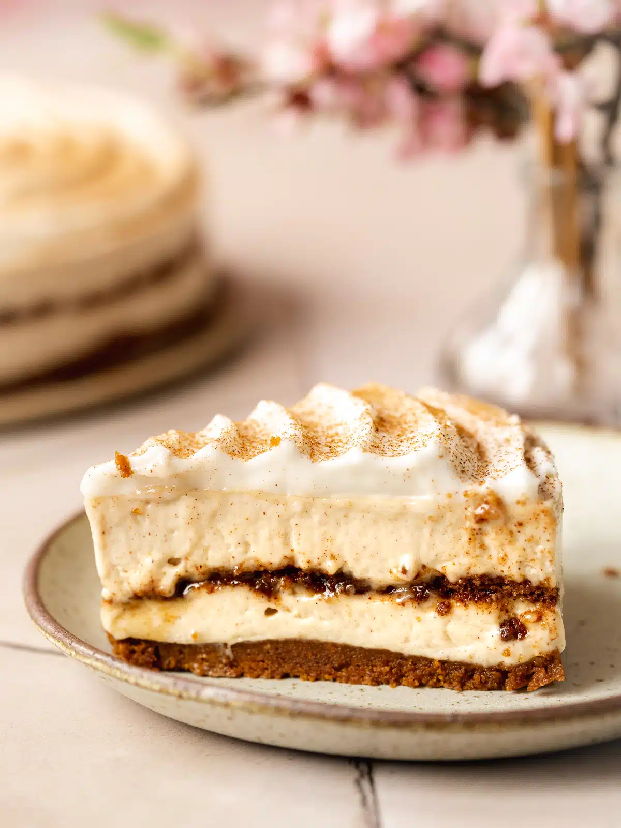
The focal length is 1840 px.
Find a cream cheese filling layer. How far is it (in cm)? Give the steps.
Location: (314, 538)
Edge pixels: (95, 538), (556, 538)
Size in pixels = 556 - 95 = 461 px
Actual size ~ 10.2 cm
Distance from the camera = focal length * actual size / size in pixels = 1840 * 10.2 / 461 = 40.7 cm
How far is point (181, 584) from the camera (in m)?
0.418
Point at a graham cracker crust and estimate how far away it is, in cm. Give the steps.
Location: (337, 666)
Edge pixels: (115, 652), (562, 679)
Size in pixels = sqrt((562 - 115)**2 + (679 - 652)**2) = 448 px
Actual size ~ 10.1 cm
Distance from the camera = focal length * actual size / size in pixels = 1840 * 10.1 / 448 = 41.5 cm
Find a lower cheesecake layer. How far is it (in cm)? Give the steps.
Location: (343, 623)
Edge pixels: (102, 610), (562, 633)
Size in pixels = sqrt((562 - 102)**2 + (633 - 610)**2) = 461 px
Actual size ~ 10.3 cm
Distance from the camera = focal length * actual size / size in pixels = 1840 * 10.3 / 461 = 41.1 cm
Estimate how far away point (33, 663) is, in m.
0.450
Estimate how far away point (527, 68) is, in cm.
49.9
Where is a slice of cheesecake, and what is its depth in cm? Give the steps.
Location: (337, 544)
Edge pixels: (95, 541), (559, 550)
Size in pixels = sqrt((559 - 95)**2 + (550 - 541)**2) = 464 px
Actual size ~ 10.3 cm
Distance from the camera = focal length * actual size / size in pixels = 1840 * 10.3 / 464 = 40.8 cm
